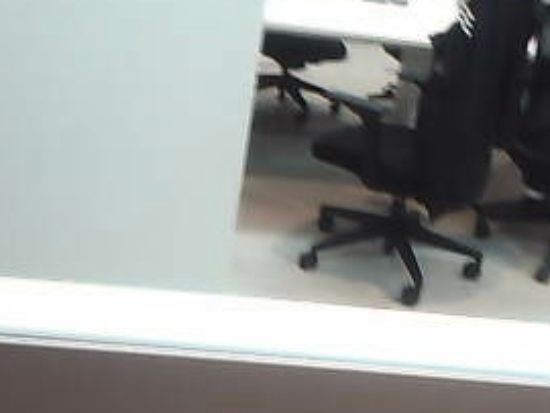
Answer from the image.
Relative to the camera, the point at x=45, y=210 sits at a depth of 206.5 cm.
